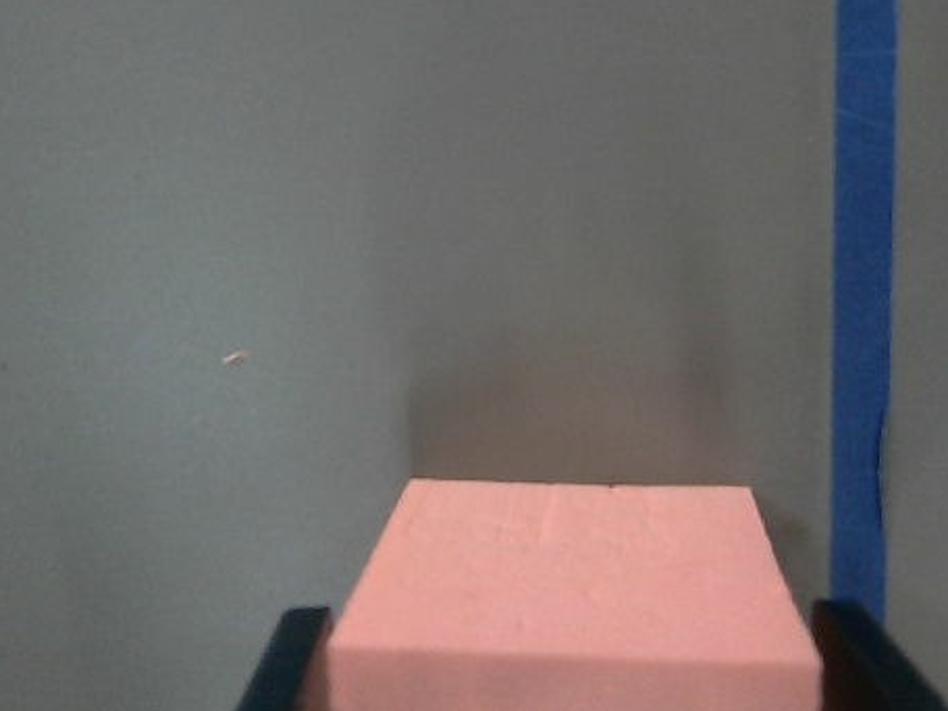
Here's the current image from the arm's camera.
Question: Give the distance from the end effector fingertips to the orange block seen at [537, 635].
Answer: Around 4.4 centimetres

